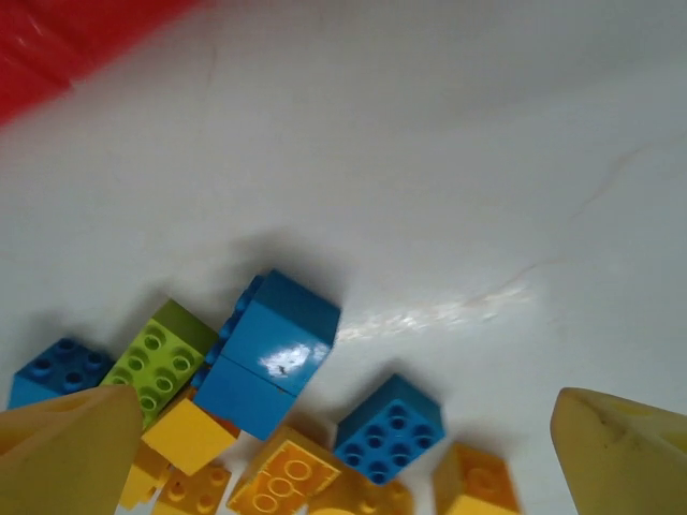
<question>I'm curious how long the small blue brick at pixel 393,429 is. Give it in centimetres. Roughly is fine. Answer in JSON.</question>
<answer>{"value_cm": 5}</answer>
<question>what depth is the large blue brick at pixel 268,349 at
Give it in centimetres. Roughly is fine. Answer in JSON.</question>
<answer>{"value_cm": 17}</answer>
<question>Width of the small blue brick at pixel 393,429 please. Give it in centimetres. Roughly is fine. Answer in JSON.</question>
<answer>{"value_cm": 4}</answer>
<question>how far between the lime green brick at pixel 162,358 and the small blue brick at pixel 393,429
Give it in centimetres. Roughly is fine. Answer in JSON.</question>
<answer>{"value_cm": 11}</answer>
